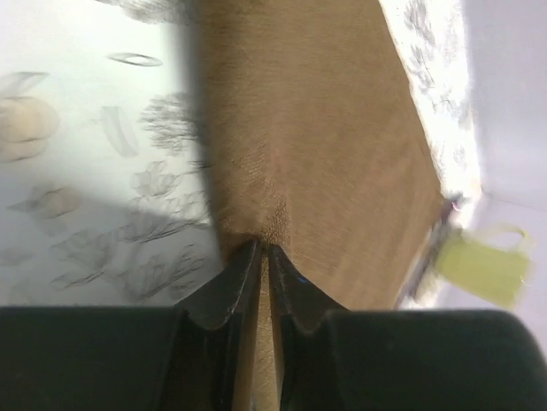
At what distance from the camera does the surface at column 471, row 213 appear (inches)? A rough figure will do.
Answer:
About 28 inches.
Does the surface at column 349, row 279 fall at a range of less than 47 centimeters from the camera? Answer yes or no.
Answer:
Yes.
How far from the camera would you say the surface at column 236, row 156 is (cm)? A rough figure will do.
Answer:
About 13 centimeters.
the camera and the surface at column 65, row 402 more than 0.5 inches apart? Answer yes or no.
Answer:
Yes.
